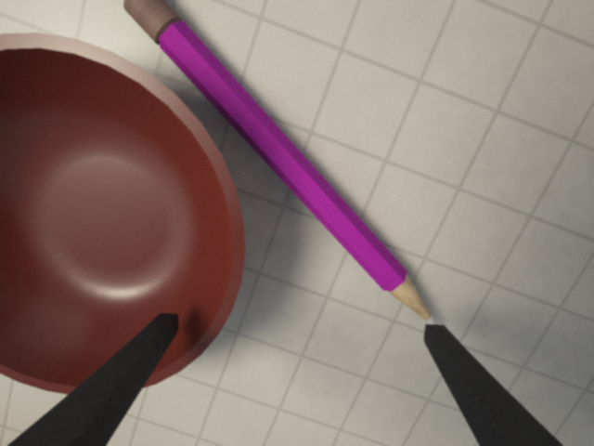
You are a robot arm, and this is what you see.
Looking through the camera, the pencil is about 10.0 cm away.
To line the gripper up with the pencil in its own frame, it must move 4.6 cm up.
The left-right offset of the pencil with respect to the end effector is 0.7 cm to the left.
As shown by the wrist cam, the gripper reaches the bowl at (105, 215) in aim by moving up.
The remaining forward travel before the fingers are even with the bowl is 1.8 cm.
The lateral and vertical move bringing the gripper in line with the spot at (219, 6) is 2.2 cm to the left and 8.4 cm up.
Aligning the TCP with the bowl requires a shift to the left.
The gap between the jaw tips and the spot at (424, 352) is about 5.1 cm.
